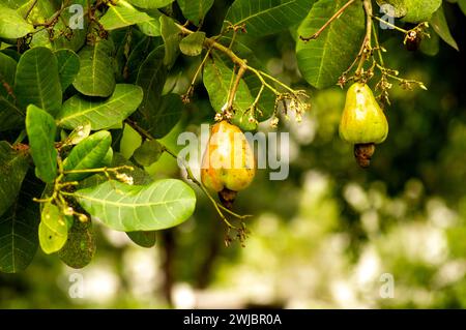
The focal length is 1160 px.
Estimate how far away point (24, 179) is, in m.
1.359
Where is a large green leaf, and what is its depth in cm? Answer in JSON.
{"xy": [139, 204], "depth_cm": 123.7}
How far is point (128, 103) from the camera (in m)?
1.381
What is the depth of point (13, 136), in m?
1.368
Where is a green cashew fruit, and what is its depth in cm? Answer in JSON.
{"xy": [227, 161], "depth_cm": 129.1}
